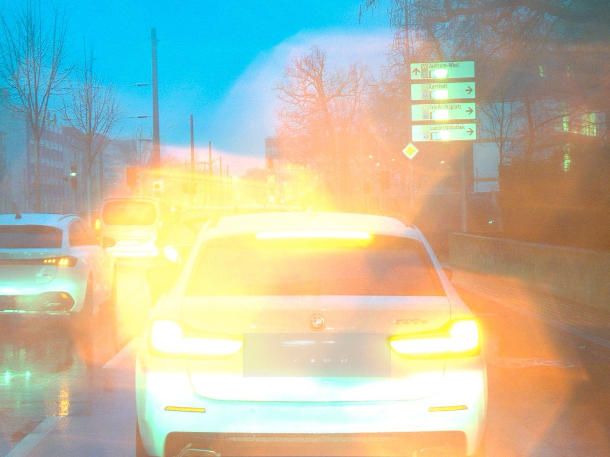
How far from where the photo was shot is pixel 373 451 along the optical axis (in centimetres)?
606

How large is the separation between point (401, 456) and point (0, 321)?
1039 centimetres

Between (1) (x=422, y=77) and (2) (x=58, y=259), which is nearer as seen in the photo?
(2) (x=58, y=259)

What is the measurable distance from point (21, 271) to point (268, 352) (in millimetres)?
9964

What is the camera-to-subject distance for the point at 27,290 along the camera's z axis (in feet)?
51.1

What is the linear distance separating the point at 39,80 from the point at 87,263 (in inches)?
745

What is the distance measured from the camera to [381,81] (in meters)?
36.0

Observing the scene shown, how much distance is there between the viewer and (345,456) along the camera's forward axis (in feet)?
19.9

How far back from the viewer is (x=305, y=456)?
6058mm

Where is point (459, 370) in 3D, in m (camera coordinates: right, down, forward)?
(0.73, 0.67, 6.17)

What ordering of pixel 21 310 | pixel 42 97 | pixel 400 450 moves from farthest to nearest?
pixel 42 97, pixel 21 310, pixel 400 450

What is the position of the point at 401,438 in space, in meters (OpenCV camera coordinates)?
(0.45, 0.97, 6.09)

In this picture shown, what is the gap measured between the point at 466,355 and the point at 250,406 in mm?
1048

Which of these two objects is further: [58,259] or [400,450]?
[58,259]

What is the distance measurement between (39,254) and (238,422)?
10.0 metres

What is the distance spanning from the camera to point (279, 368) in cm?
611

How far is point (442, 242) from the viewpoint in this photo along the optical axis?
20.4ft

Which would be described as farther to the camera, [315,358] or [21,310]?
[21,310]

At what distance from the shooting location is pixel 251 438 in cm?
603

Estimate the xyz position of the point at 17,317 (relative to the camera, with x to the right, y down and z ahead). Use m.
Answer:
(-3.45, 1.06, 15.65)

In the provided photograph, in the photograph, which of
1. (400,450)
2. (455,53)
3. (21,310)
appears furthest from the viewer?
(455,53)

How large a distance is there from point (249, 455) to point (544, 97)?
3051cm

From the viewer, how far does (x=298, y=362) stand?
20.1 feet
